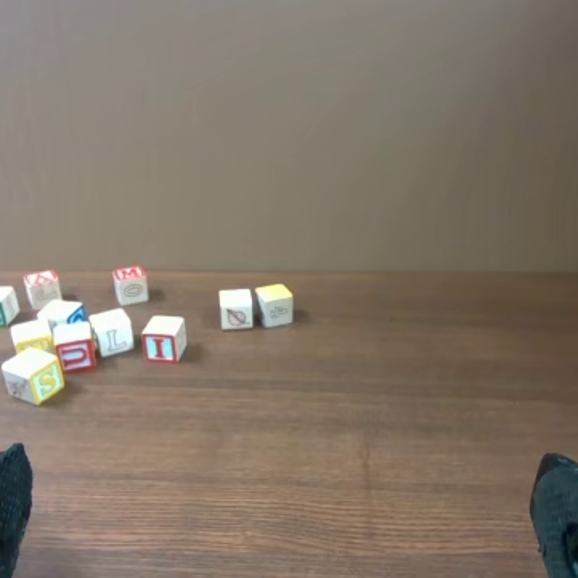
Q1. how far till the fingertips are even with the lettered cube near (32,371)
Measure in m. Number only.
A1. 0.258

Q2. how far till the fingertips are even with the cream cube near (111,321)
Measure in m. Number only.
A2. 0.334

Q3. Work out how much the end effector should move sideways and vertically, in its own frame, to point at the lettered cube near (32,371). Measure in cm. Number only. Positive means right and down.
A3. [-19.1, 15.0]

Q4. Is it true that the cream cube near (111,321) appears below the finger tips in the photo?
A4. no

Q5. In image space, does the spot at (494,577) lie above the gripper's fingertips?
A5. no

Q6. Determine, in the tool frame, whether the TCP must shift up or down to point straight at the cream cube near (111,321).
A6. down

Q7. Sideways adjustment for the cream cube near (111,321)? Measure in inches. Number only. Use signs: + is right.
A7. -6.0

